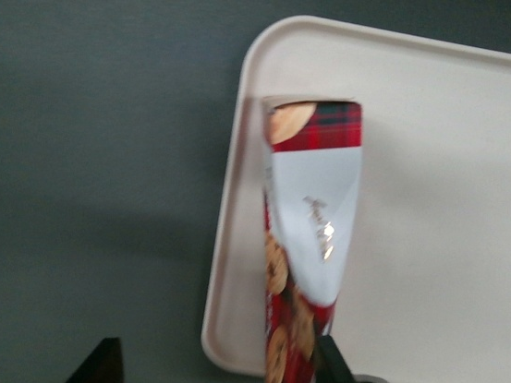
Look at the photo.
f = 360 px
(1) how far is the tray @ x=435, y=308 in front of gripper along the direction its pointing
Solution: 12.1 cm.
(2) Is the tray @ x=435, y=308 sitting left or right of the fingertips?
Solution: Right.
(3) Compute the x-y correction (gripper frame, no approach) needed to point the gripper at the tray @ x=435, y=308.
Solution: Right by 17.0 cm, down by 3.5 cm.
